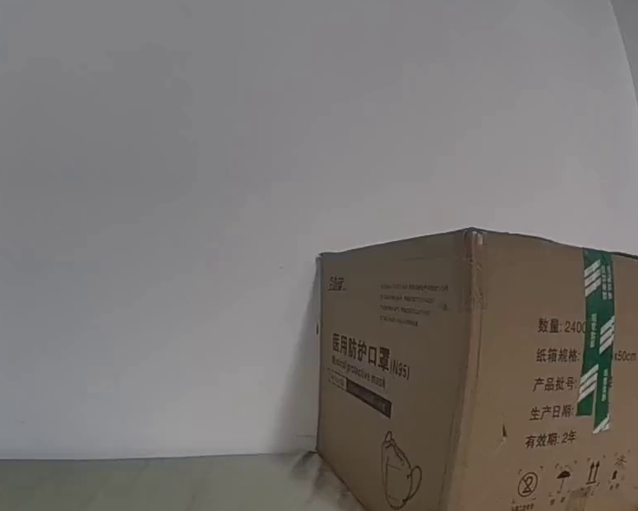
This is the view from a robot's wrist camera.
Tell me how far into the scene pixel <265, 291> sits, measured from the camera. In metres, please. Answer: 1.129
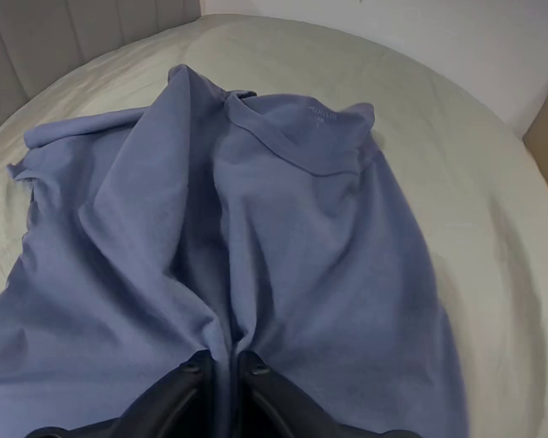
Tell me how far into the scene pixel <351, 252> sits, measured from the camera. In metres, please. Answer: 0.148
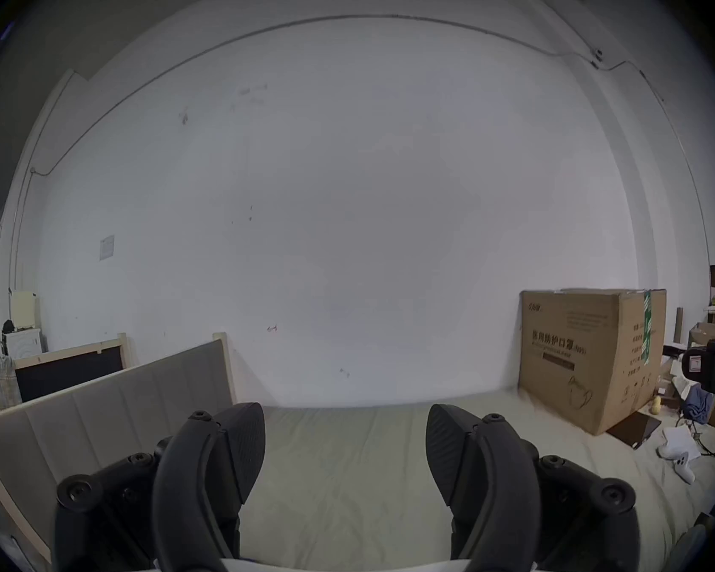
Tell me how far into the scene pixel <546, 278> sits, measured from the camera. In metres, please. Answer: 1.067
